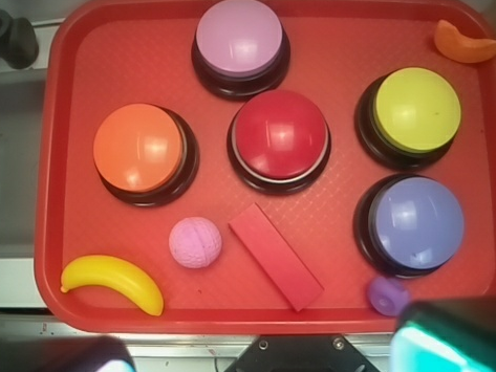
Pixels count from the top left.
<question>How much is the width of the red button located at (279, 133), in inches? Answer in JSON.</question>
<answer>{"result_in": 3.0}</answer>
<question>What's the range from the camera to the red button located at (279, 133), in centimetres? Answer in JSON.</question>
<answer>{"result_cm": 25.9}</answer>
